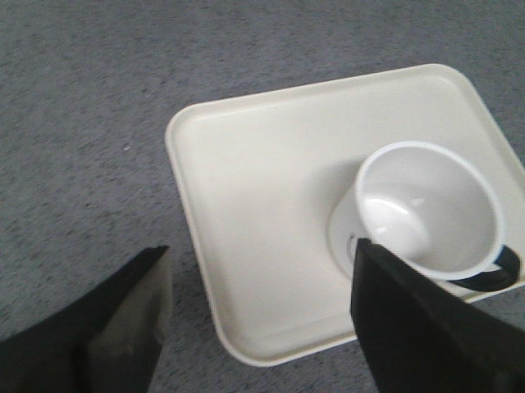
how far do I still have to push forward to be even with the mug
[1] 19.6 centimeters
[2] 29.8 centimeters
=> 1
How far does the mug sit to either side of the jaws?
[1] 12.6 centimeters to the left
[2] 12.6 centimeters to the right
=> 2
